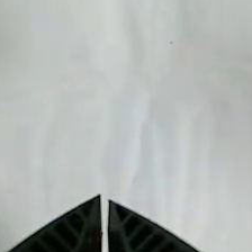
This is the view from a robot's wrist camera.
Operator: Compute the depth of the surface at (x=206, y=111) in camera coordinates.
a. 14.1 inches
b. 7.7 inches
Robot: b. 7.7 inches
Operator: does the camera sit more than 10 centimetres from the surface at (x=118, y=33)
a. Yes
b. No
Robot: a. Yes
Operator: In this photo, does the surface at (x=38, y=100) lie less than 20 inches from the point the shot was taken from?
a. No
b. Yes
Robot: b. Yes
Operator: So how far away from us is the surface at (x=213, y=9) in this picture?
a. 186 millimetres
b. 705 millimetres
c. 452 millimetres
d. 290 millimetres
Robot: a. 186 millimetres
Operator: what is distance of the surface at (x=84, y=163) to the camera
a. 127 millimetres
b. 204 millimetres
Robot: b. 204 millimetres
